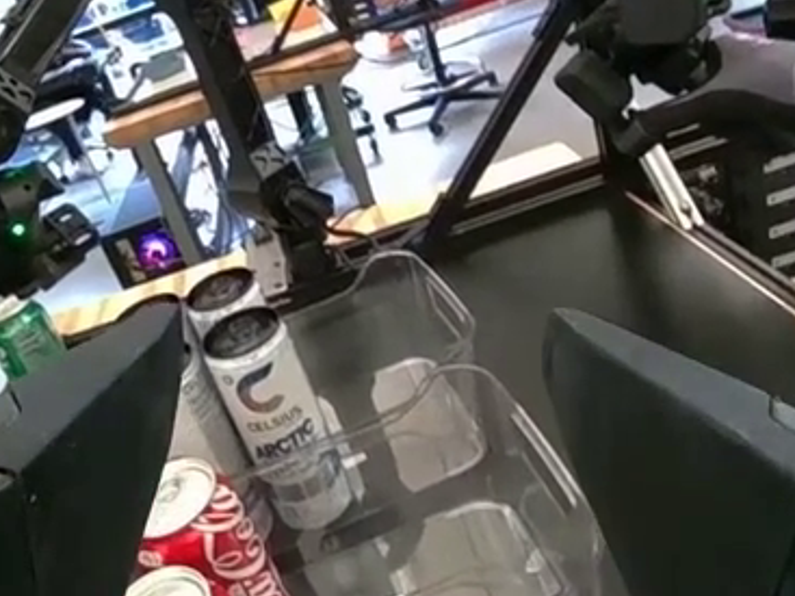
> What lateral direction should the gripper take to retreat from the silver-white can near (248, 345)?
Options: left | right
right
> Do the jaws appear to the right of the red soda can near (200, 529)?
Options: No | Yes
Yes
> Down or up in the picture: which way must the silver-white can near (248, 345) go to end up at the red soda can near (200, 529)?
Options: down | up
down
